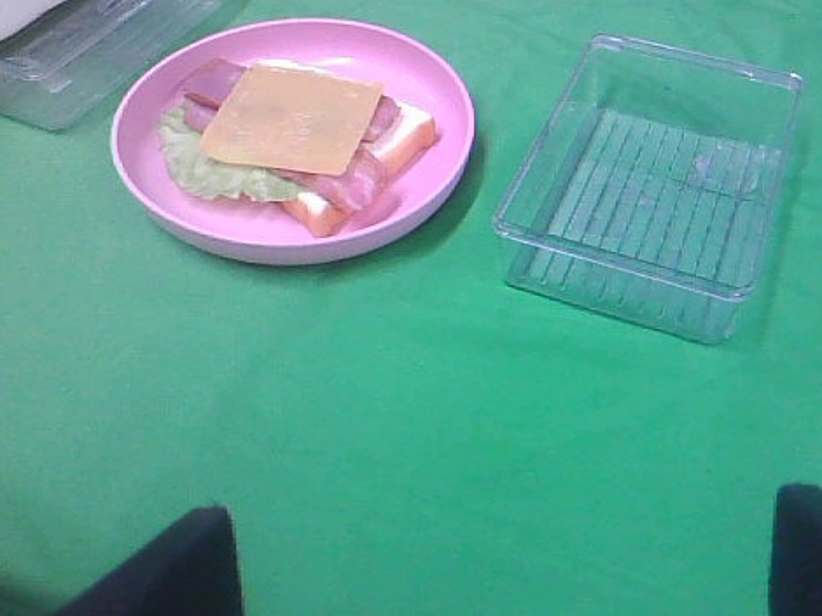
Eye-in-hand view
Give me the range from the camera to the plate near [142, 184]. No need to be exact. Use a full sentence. The plate has a depth from the camera of 483 millimeters.
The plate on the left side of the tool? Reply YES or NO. YES
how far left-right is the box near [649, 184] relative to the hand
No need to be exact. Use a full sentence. Compared with the fingertips, the box sits off to the side by 104 millimeters right.
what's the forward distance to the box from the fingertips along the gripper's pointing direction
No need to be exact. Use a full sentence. Ignoring sideways offset, the box is ahead of the fingertips along the approach axis by 420 millimeters.
